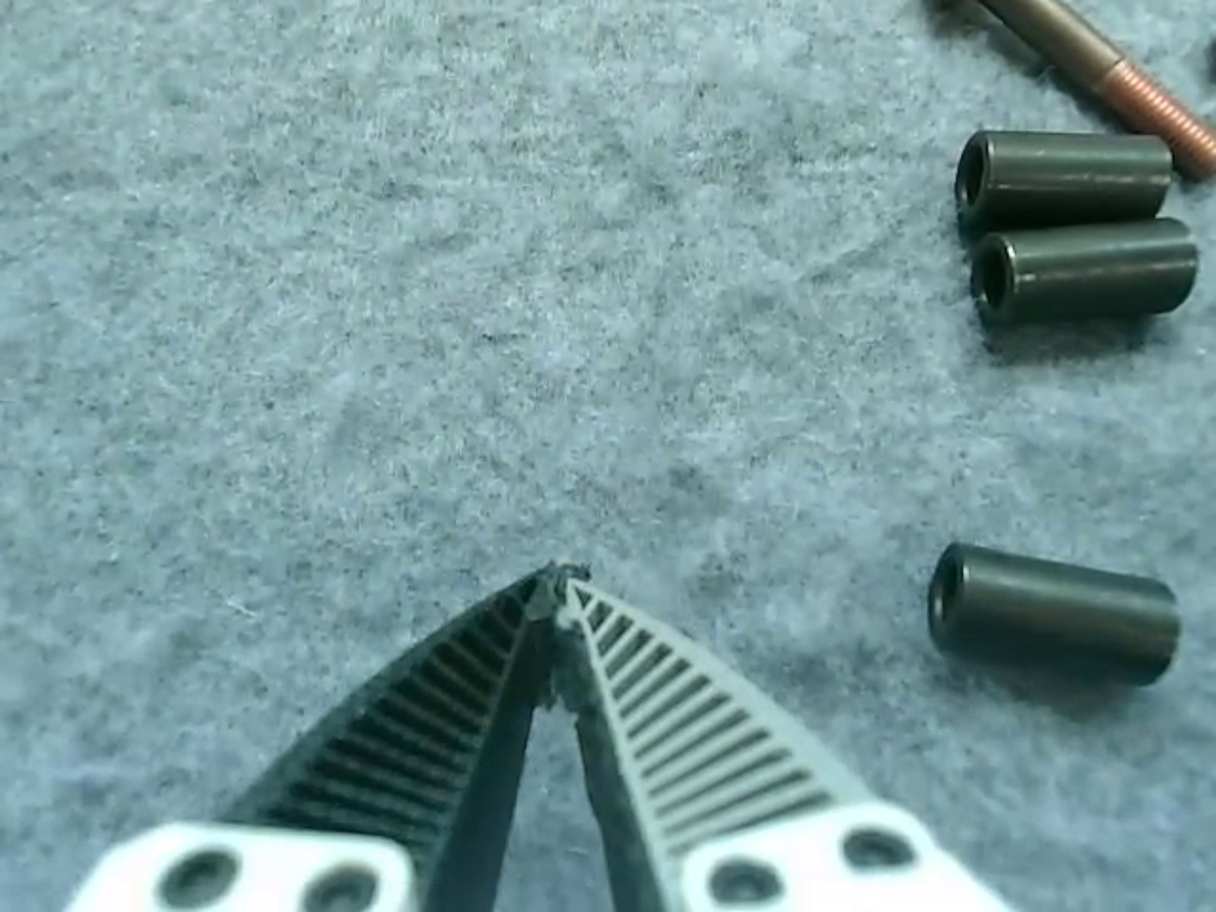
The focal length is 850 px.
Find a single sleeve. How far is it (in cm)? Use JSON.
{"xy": [1049, 610], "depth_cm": 13.8}
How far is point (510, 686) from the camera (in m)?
0.102
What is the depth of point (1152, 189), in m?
0.160
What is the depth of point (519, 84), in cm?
19.0
